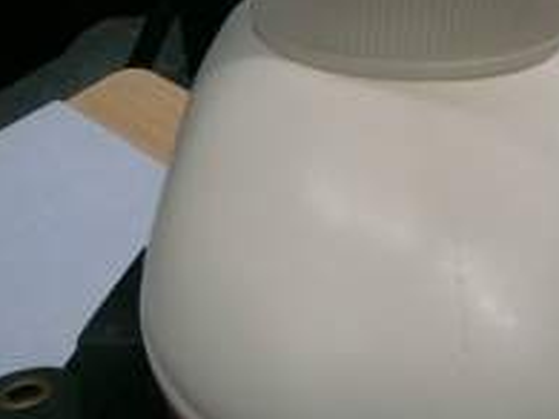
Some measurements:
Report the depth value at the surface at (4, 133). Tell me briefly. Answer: The camera is 48.0 centimetres from the surface at (4, 133).
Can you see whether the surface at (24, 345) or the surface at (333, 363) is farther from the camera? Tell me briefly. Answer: The surface at (24, 345), it's more distant.
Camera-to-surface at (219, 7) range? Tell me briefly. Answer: 147.7 centimetres from the camera.
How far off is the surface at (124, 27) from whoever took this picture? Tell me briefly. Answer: Depth: 170.1 centimetres.
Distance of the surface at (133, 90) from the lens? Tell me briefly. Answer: I'd say 53.9 centimetres.
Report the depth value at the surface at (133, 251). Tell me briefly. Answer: Around 39.9 centimetres.
